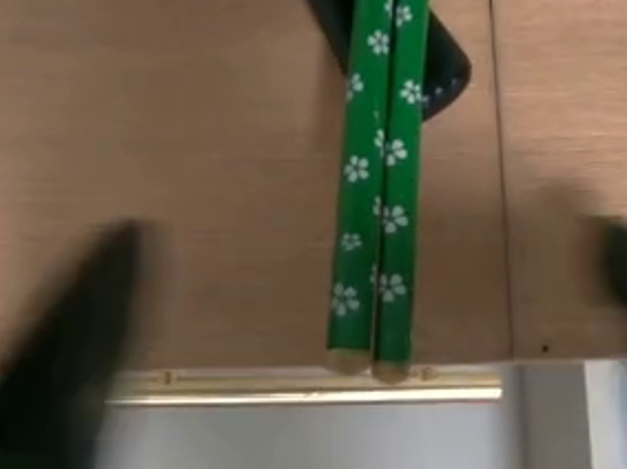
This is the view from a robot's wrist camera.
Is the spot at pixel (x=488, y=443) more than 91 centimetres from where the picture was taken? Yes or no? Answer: No
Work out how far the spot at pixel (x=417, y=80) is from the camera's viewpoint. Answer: Roughly 13.8 centimetres
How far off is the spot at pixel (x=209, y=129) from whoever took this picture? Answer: Roughly 14.3 centimetres
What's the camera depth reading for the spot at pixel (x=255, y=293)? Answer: Roughly 13.6 centimetres
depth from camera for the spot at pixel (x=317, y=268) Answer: Roughly 13.6 centimetres
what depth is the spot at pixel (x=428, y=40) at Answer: Roughly 14.2 centimetres
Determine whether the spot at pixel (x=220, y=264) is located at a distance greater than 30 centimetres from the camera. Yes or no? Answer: No
